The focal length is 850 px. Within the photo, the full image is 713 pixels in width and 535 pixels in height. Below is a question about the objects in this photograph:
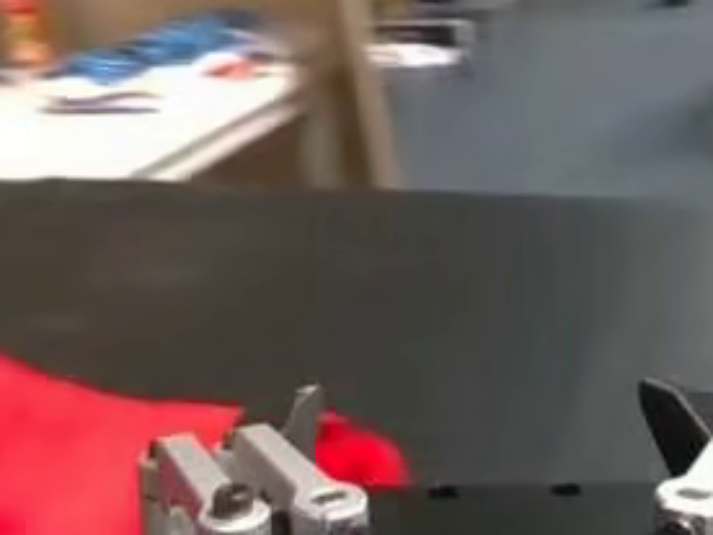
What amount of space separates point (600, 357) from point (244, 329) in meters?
0.207

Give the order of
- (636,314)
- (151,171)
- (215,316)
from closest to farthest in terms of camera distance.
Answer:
(636,314) < (215,316) < (151,171)

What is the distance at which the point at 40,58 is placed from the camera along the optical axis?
150.0 cm

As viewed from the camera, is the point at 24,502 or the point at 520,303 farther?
the point at 520,303

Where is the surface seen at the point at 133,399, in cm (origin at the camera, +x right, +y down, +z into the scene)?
(-11.3, 6.7, 45.9)

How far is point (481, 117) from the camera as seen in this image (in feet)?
11.831

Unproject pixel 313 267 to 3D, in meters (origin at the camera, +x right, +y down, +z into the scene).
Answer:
(-0.026, -0.001, 0.568)

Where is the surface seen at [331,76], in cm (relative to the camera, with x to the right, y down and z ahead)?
(-3.5, -29.2, 129.3)

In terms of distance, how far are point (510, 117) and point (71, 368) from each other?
3.234m

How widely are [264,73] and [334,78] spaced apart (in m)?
0.176

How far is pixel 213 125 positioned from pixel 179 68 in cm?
10.3

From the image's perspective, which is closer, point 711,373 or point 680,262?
point 711,373

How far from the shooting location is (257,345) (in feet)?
1.613

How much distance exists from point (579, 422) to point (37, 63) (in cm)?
135.2

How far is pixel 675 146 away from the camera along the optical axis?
2.962 meters

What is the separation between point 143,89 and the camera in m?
1.047

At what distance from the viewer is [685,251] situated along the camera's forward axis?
0.502 meters

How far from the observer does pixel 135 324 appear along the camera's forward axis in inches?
21.09

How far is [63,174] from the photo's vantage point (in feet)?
2.864

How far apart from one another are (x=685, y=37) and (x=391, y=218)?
14.322 ft

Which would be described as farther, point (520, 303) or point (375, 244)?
point (375, 244)

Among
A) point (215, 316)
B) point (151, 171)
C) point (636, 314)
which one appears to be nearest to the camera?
point (636, 314)

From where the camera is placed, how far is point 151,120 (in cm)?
101.1
